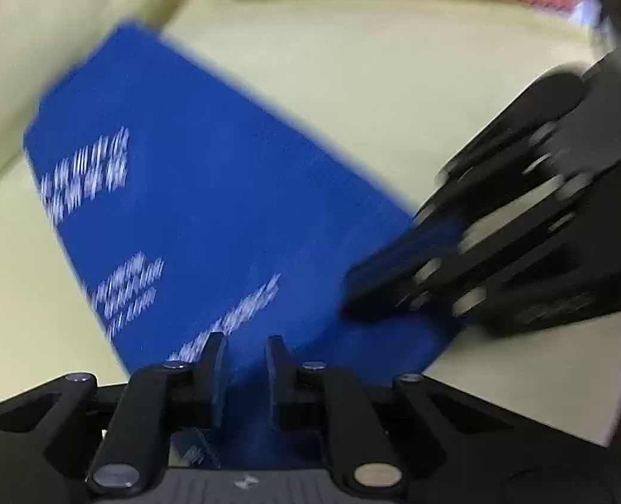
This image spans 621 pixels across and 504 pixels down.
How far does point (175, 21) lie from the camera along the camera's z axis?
515 mm

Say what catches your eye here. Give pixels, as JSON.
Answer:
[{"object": "bag", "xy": [201, 224]}]

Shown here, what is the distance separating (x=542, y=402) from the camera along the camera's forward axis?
6.58 inches

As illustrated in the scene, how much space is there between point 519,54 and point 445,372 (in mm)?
316

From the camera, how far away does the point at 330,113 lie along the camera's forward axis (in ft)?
1.038

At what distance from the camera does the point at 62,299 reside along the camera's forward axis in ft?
0.774

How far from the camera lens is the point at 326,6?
1.532 ft

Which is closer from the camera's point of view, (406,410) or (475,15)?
(406,410)

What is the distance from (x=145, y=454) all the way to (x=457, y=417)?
0.061 m

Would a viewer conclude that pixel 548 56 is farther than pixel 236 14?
No

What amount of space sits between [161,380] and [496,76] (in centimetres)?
34.6

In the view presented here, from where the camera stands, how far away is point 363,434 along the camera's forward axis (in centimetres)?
7.4

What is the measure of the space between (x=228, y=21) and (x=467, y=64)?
0.296 m

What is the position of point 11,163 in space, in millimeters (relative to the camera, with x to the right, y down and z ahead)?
(-282, -85, 348)

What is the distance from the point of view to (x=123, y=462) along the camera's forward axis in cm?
6.1

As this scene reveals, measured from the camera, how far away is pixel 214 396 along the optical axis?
9.6 centimetres

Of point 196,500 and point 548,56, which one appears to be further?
point 548,56

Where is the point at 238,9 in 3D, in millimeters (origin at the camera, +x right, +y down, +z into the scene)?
(-85, -315, 509)
